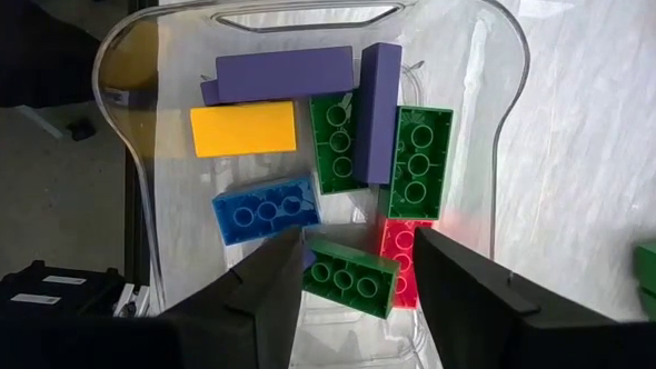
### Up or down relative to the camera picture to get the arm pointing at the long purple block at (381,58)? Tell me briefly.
I'd say up.

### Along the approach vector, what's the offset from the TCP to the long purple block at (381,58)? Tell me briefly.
I'd say 0.112 m.

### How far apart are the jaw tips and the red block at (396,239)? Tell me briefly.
The fingertips are 0.128 m from the red block at (396,239).

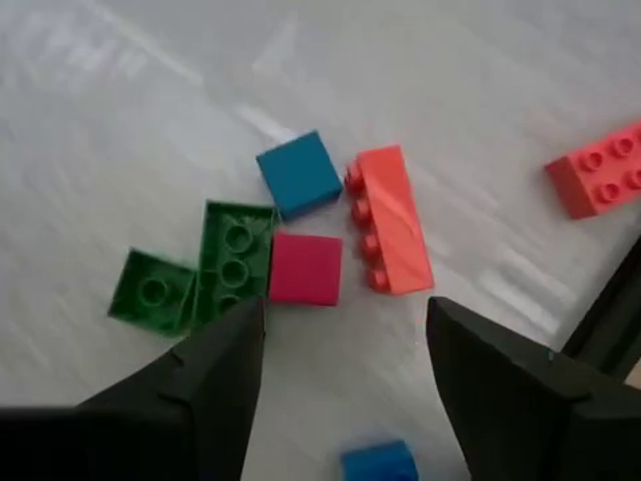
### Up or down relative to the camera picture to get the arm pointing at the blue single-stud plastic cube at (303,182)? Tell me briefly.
I'd say up.

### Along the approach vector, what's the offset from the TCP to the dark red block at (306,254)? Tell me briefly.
I'd say 0.082 m.

